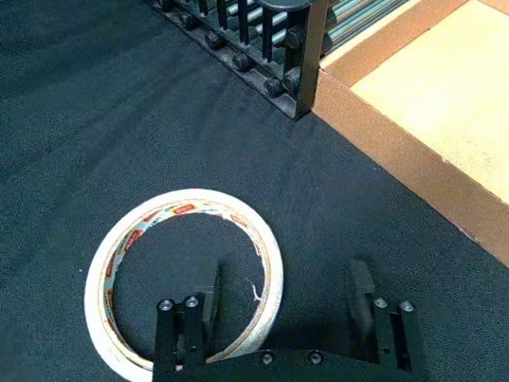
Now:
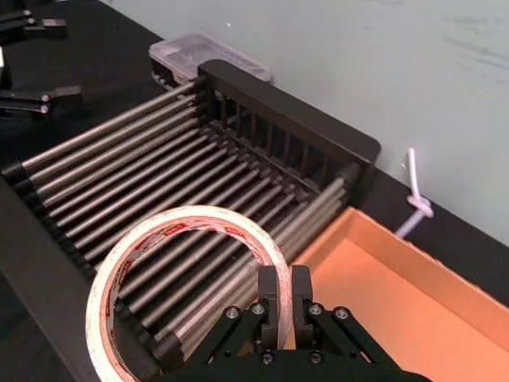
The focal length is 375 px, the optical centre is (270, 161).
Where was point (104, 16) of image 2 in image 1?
out of view
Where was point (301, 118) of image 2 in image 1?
out of view
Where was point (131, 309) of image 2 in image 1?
[255, 29]
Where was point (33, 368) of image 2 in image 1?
[167, 73]
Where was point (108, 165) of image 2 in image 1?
out of view
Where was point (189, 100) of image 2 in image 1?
out of view
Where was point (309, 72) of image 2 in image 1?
out of view
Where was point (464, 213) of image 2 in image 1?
out of view
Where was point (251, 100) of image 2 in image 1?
out of view
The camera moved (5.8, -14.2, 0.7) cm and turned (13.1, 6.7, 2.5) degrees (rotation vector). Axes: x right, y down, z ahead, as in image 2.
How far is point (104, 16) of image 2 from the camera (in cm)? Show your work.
Same point in image 1: out of view, so can't triangulate
Depth by eye ≈ 69.3 cm
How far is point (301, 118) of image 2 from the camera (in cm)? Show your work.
Same point in image 1: out of view, so can't triangulate
Depth by eye ≈ 34.0 cm
